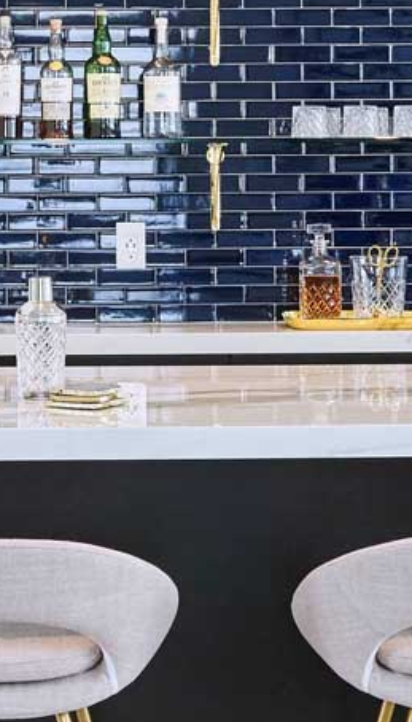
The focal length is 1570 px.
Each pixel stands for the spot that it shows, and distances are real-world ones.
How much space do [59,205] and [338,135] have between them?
0.88m

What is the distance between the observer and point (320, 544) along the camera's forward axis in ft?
8.47

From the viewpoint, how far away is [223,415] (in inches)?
99.9

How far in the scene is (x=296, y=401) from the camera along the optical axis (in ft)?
8.87

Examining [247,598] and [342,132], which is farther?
[342,132]

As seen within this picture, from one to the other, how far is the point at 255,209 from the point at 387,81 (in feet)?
1.83

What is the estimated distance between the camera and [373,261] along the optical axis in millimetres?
4681

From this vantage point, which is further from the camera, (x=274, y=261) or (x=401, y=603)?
(x=274, y=261)

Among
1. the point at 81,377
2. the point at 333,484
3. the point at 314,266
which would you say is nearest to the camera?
the point at 333,484

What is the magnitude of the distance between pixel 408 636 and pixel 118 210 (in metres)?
2.77

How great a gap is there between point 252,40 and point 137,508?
8.25ft

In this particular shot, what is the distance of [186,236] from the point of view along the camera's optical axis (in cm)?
481

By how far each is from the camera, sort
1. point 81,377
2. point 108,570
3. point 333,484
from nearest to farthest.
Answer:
point 108,570, point 333,484, point 81,377

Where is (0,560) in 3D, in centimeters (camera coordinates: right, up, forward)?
(-27, -27, 210)

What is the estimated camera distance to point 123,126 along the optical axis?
186 inches

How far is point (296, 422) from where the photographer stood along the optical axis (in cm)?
245

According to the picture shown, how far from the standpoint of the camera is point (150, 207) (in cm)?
481

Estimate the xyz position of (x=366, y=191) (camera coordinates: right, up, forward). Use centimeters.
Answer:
(49, 52, 481)

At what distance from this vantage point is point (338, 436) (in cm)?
242

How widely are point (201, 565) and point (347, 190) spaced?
2.41 m

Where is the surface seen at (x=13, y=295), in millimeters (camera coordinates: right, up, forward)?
(-587, 201, 4810)

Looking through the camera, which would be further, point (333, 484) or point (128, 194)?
point (128, 194)

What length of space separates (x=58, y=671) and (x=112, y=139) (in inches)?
108
